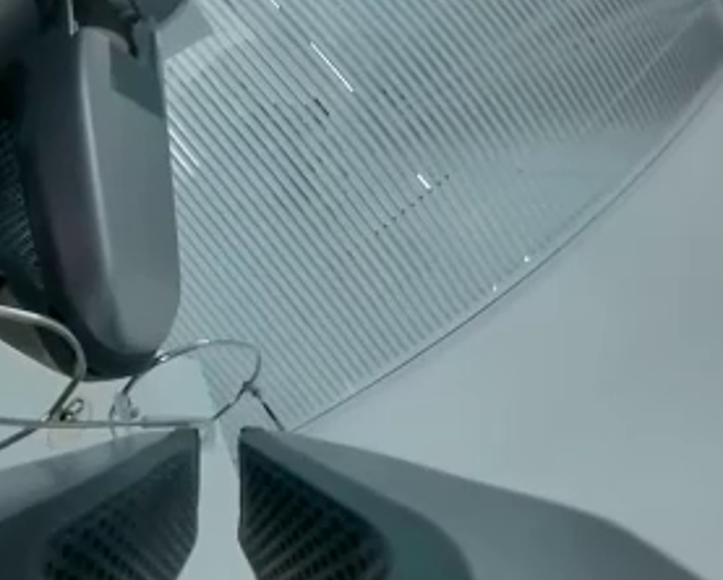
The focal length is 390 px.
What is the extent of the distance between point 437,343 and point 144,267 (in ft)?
2.58

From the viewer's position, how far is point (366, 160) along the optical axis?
0.70m

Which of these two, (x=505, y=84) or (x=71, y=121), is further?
(x=505, y=84)

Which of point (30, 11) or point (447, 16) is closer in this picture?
point (30, 11)

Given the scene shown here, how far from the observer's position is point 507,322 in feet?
2.66

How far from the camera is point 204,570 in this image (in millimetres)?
482

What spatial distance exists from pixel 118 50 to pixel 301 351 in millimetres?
727

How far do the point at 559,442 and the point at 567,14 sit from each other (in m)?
0.78

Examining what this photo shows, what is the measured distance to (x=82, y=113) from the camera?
77mm

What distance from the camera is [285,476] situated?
0.07 metres

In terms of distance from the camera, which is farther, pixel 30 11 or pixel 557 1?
pixel 557 1

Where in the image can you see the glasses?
(87, 406)

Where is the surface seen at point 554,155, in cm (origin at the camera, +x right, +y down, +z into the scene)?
(39.5, -25.0, 77.5)

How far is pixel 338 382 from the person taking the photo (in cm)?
82.4

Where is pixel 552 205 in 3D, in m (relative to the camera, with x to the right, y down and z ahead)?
(0.391, -0.159, 0.808)

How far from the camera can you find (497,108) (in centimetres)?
71.7

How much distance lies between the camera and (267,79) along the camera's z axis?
608mm

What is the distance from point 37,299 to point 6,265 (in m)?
0.01
